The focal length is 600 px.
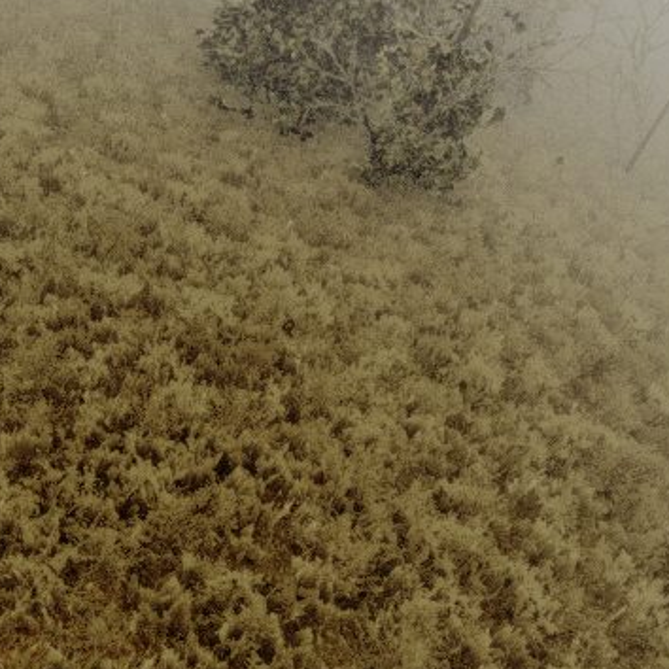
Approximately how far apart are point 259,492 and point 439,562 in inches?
67.8

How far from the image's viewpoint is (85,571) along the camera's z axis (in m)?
4.93

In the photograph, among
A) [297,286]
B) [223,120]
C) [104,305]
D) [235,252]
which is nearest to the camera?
[104,305]

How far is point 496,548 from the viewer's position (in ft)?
20.0

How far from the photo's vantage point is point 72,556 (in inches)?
178

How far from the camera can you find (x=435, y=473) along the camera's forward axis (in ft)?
22.9

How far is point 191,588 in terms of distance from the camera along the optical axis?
5124mm

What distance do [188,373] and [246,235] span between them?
320cm

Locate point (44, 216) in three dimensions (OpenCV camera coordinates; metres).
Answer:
(-3.64, -1.49, 7.28)

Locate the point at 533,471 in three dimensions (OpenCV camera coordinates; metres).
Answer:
(2.24, 1.52, 7.17)

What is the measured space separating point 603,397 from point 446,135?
518 cm

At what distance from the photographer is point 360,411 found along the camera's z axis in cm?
714

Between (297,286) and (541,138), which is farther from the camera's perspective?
(541,138)

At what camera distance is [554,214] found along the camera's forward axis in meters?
13.3

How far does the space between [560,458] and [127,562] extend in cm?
520

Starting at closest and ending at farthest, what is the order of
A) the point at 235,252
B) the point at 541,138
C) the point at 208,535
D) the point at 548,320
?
1. the point at 208,535
2. the point at 235,252
3. the point at 548,320
4. the point at 541,138

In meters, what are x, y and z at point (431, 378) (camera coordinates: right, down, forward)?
(1.27, 0.55, 8.21)

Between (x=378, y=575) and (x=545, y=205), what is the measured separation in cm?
970

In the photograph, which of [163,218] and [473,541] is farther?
[163,218]

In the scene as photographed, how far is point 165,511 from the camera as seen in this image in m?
4.97

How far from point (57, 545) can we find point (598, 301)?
9.21m

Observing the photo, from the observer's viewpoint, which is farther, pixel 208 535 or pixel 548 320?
pixel 548 320

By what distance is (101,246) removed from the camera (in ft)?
23.9
